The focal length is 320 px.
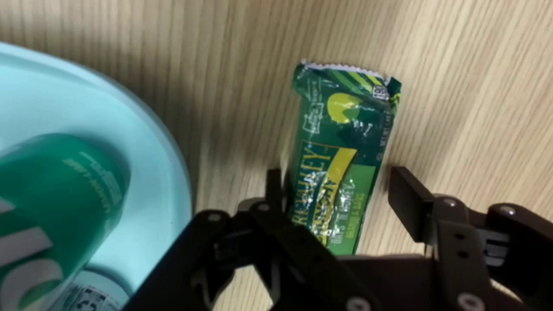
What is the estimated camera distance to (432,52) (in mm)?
148

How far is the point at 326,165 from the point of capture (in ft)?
0.46

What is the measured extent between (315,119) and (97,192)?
0.316 ft

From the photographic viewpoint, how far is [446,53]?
0.15m

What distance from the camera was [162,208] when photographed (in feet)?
0.55

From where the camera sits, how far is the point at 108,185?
0.14 metres

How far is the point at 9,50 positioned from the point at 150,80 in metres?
0.05

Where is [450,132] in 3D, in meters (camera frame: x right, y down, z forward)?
(0.088, -0.010, 0.163)

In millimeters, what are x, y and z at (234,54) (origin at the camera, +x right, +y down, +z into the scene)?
(-20, -44, 144)

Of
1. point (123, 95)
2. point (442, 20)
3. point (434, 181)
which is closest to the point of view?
point (123, 95)

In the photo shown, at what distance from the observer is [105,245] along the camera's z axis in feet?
0.57

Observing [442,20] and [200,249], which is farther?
[442,20]

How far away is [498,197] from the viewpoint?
17.8 centimetres

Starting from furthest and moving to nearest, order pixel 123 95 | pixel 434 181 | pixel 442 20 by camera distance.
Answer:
pixel 434 181, pixel 442 20, pixel 123 95

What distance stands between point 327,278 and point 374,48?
11.0 centimetres

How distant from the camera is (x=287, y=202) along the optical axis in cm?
15.5

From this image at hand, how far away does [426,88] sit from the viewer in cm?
15.4

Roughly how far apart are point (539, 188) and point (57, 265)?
0.23m

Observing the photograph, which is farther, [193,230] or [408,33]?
[408,33]

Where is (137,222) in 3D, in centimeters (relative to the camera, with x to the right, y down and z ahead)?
(-7.7, 3.8, 17.0)

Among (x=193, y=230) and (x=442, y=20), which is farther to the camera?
(x=442, y=20)

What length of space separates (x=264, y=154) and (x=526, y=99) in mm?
134

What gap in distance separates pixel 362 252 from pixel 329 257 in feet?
0.37
